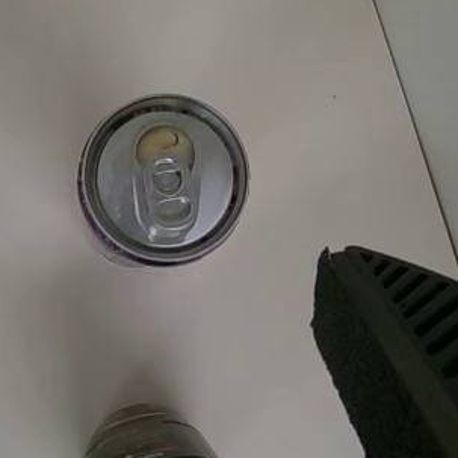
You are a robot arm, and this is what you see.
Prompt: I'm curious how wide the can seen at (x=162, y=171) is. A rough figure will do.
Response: 6 centimeters

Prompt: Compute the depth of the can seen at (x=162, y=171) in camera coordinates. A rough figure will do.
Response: 19 centimeters

